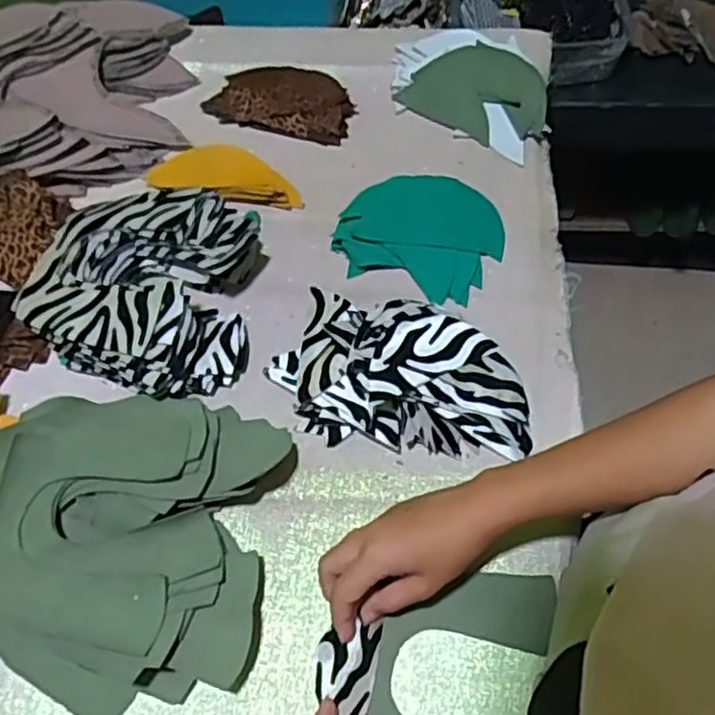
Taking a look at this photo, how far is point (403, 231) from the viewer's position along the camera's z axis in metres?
0.63

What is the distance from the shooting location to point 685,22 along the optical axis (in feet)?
2.87

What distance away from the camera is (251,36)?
2.425 feet

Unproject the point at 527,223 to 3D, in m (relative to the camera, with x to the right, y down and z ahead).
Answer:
(0.157, -0.124, 0.649)

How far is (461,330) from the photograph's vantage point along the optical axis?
1.773ft

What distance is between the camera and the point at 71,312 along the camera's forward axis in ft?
1.85

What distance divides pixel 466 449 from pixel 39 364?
0.36 m

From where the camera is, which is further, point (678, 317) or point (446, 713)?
point (678, 317)

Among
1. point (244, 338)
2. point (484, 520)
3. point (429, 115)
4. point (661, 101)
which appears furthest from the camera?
point (661, 101)

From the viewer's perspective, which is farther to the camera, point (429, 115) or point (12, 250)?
point (429, 115)

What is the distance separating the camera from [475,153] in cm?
68.1

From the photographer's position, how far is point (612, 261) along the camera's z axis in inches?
58.24

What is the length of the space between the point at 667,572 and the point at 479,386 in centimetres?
28.6

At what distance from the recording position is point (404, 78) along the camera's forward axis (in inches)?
27.94

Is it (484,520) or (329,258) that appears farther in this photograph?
(329,258)

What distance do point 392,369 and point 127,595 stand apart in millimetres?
236

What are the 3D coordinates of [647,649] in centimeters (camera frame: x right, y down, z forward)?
(10.8, 10.9, 25.5)

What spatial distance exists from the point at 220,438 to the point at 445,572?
19.9cm

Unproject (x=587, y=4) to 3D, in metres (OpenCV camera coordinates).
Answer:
(0.278, -0.424, 0.851)

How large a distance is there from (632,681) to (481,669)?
0.23 m

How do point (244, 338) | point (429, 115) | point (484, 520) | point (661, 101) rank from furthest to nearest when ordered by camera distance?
point (661, 101) > point (429, 115) > point (244, 338) > point (484, 520)

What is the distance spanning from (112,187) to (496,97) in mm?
375

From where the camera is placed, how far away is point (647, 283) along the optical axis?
4.830ft
